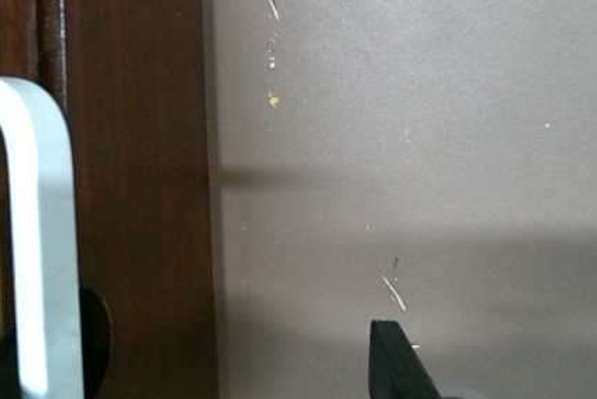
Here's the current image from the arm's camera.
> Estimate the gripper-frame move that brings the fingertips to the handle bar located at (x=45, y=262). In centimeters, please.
For the jaws to reach the handle bar located at (x=45, y=262), they need to travel 3.2 cm left, 3.7 cm up and 4.4 cm back.
